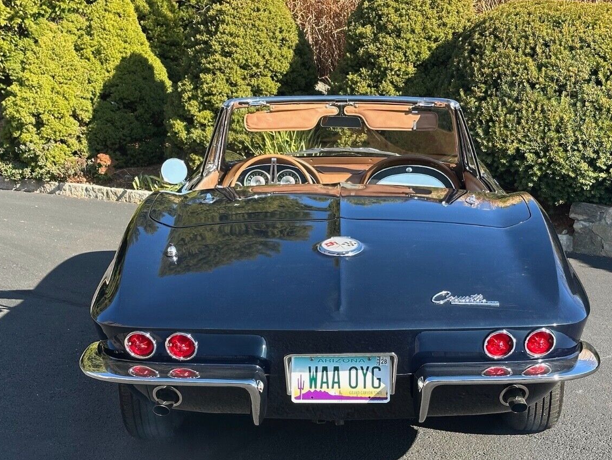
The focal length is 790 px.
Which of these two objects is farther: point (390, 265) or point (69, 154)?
point (69, 154)

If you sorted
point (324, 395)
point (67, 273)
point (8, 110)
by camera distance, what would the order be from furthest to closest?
point (8, 110), point (67, 273), point (324, 395)

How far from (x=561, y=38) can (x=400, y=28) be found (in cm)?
189

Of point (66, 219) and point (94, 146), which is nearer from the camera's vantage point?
point (66, 219)

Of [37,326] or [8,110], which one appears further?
[8,110]

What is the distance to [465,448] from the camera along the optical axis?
3.23 metres

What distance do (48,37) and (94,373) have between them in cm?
947

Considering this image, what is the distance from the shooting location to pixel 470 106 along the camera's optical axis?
24.1 feet

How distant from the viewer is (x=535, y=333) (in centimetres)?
257

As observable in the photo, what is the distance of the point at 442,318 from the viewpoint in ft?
8.40

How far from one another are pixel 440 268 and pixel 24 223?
21.2 ft

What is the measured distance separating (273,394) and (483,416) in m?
1.29

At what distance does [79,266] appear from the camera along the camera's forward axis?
6.36 m

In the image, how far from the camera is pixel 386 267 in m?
2.78

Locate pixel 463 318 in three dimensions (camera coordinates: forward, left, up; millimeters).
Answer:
(2556, -514, -288)

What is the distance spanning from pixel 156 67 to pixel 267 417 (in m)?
9.65

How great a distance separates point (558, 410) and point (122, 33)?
983 cm

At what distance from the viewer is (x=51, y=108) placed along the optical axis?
10751mm

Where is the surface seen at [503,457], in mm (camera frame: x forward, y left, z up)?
(3163, -795, -916)

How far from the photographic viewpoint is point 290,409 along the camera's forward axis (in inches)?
103

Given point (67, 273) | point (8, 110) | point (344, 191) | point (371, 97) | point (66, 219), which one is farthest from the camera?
point (8, 110)

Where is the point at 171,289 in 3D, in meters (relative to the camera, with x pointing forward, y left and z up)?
(2.74, 0.46, -0.20)

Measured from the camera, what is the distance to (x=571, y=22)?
23.5ft
